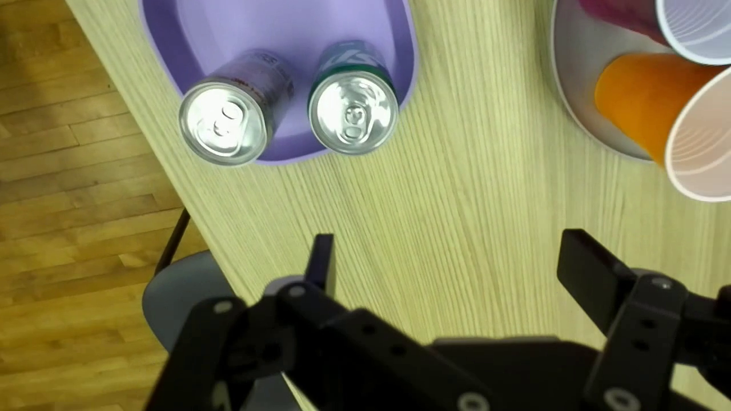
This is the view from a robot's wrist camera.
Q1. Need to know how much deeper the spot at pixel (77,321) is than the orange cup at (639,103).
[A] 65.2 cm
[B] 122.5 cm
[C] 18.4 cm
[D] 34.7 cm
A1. B

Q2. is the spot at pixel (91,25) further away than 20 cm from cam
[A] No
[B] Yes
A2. B

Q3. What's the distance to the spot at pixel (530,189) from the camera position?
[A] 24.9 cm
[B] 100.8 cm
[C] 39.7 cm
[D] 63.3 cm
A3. C

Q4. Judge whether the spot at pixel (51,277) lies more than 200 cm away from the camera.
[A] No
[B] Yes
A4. A

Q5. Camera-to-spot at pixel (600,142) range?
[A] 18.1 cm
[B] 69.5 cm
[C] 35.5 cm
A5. C

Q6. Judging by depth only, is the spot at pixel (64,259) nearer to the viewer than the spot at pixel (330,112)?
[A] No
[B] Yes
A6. A

